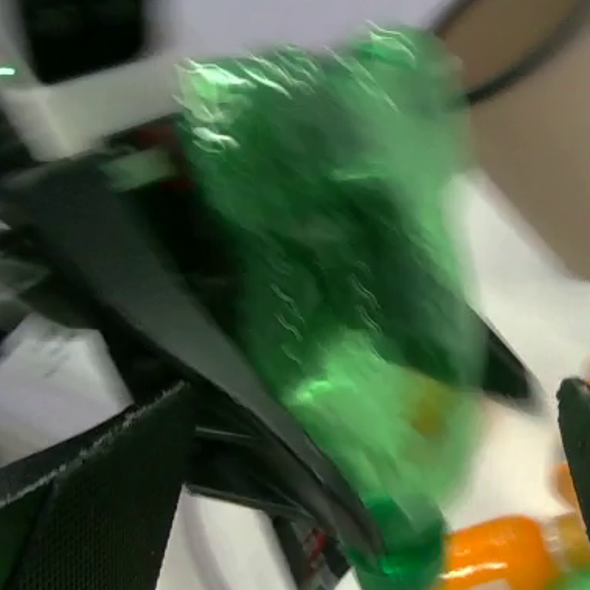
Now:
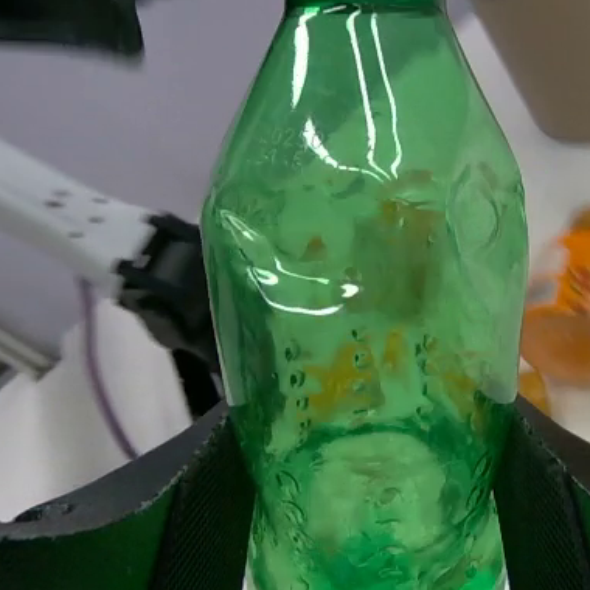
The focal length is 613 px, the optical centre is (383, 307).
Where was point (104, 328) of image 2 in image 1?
hidden
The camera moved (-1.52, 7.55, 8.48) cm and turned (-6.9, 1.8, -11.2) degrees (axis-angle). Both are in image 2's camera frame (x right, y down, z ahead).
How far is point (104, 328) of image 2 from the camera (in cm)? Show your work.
Same point in image 1: hidden, so can't triangulate
Depth ≈ 75.1 cm
